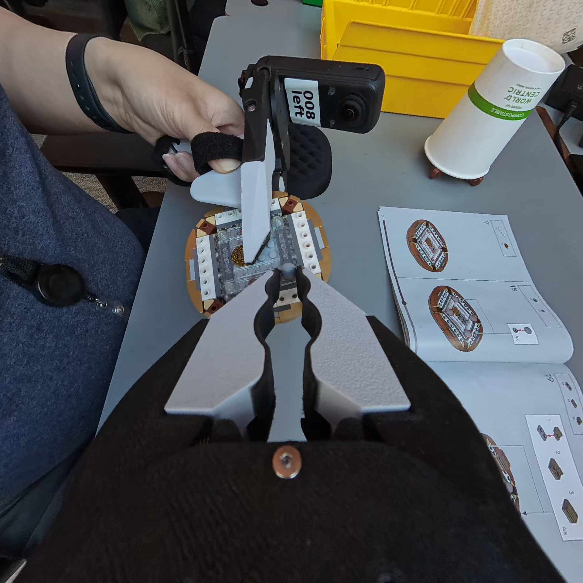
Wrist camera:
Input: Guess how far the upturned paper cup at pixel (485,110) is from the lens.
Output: Approximately 0.266m.
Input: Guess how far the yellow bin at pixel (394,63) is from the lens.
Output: Approximately 0.322m.
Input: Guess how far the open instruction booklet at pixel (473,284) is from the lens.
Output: Approximately 0.280m.
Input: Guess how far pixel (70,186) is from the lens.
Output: Approximately 0.237m.
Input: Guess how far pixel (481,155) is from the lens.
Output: Approximately 0.300m.
